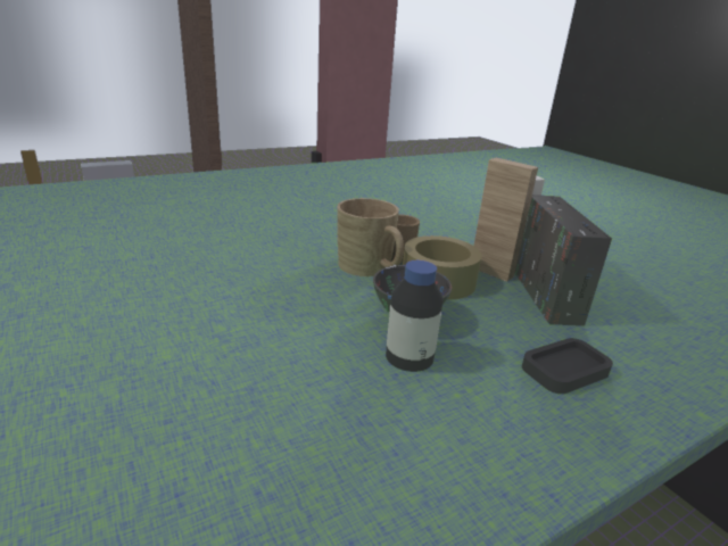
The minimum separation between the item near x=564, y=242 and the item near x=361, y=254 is 7.0 inches.
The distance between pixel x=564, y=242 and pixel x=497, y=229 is 5.1 inches.
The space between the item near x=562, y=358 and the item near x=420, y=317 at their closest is 3.7 inches.
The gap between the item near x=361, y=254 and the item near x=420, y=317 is 5.3 inches.
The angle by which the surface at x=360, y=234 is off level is 88°.
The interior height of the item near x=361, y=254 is 3.3 inches.
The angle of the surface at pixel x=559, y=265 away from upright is 1°.
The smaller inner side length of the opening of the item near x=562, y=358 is 1.7 inches.
